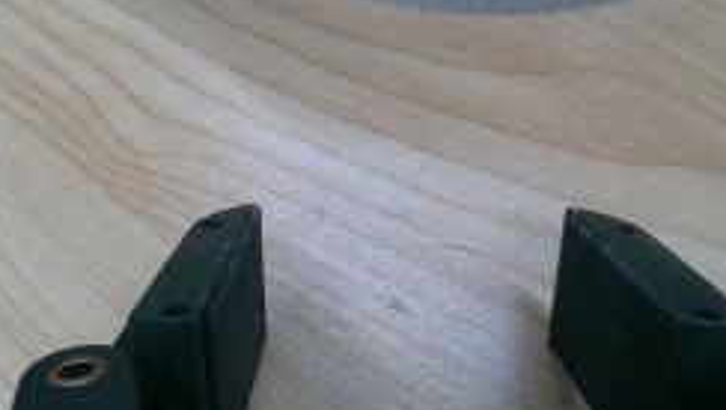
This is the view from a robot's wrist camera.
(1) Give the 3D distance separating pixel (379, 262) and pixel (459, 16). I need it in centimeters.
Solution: It comes to 6.6 cm.
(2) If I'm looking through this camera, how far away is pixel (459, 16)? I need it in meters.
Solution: The depth is 0.148 m.
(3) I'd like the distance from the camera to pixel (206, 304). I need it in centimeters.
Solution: It's 7.0 cm away.
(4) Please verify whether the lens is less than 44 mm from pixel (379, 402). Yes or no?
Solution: No.
